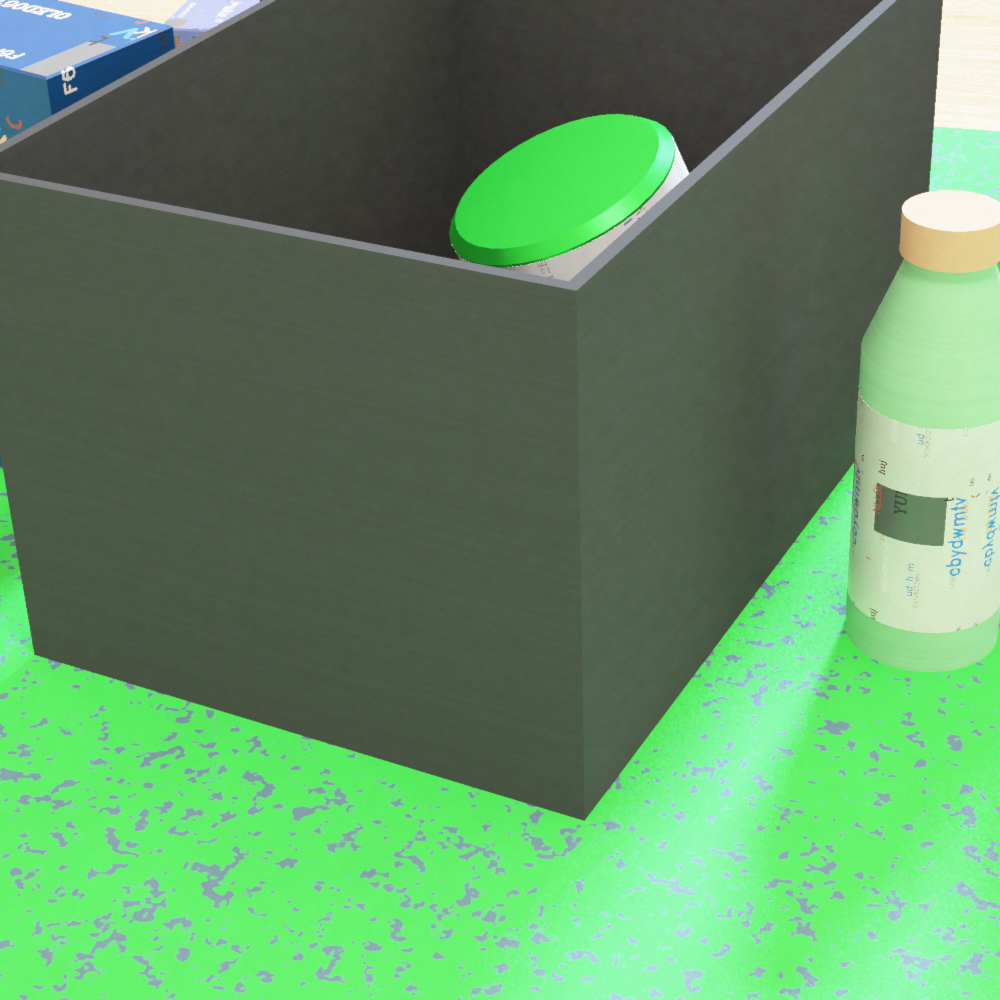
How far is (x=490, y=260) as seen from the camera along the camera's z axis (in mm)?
750

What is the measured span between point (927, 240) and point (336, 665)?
21.4 centimetres

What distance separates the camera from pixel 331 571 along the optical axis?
0.644 m

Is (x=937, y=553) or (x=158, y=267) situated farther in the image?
(x=937, y=553)

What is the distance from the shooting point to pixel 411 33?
852 mm

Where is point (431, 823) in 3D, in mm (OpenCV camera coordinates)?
(-20, 94, 645)

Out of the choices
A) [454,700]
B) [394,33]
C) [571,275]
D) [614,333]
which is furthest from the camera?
[394,33]

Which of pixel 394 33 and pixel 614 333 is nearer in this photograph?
pixel 614 333

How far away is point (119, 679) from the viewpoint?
0.711m

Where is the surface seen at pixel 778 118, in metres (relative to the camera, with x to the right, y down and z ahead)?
(0.083, -0.114, 0.663)

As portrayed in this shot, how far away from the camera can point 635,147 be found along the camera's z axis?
0.761 m

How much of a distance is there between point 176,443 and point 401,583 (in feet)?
0.261

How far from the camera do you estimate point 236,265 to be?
1.986ft

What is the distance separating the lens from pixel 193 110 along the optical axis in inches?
28.86

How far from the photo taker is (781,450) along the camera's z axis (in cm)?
73.5

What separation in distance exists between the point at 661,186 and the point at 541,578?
191mm

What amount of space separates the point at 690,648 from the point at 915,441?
0.097 metres

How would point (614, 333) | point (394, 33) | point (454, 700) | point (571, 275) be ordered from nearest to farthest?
point (614, 333) < point (454, 700) < point (571, 275) < point (394, 33)

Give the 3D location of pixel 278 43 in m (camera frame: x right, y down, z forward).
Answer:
(-0.077, -0.159, 0.770)

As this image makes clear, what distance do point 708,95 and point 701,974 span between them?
15.13 inches

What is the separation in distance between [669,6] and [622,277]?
0.948 feet

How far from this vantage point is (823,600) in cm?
73.9

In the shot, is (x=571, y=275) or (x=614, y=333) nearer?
(x=614, y=333)
